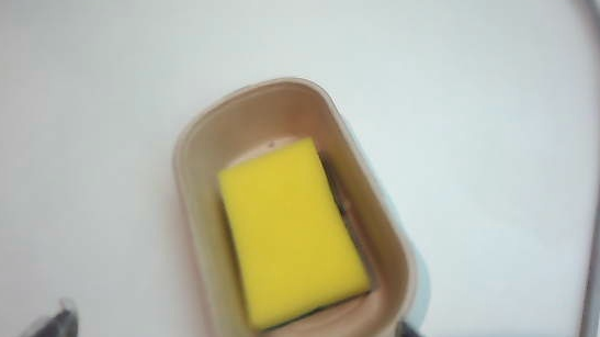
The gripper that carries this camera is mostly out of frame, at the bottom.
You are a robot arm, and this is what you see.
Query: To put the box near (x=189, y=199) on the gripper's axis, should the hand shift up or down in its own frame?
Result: Down.
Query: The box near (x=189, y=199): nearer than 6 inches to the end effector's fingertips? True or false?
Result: False.
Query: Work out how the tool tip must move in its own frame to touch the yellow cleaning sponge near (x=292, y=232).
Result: Right: 0.5 inches / down: 4.9 inches / forward: 6.3 inches.
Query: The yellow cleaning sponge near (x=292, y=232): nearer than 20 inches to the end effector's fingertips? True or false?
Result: True.
